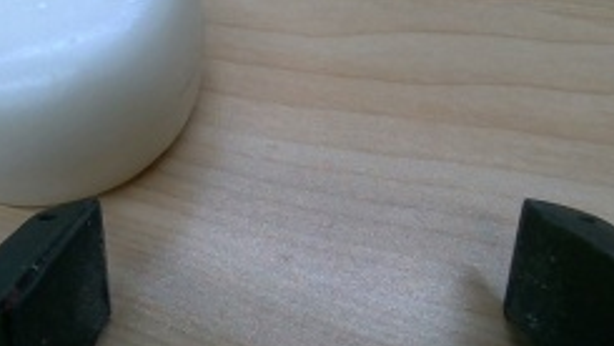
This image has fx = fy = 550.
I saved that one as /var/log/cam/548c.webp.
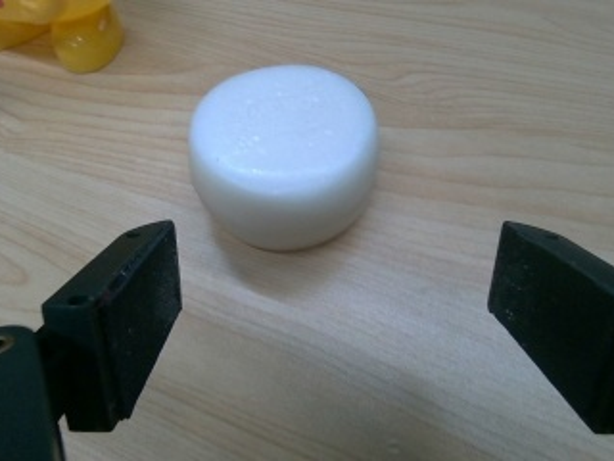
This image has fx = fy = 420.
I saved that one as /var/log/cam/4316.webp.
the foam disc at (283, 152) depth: 5.0 in
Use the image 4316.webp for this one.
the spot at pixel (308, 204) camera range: 5.0 in
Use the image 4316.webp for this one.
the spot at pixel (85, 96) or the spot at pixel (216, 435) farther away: the spot at pixel (85, 96)
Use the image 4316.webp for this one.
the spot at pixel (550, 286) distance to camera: 3.1 in
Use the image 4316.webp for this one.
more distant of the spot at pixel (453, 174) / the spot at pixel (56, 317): the spot at pixel (453, 174)
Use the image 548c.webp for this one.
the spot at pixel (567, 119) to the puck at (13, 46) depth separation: 1.9 in
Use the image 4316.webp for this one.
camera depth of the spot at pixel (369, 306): 5.5 in
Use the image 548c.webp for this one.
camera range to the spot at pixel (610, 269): 2.8 in
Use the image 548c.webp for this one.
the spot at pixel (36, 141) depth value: 3.4 in
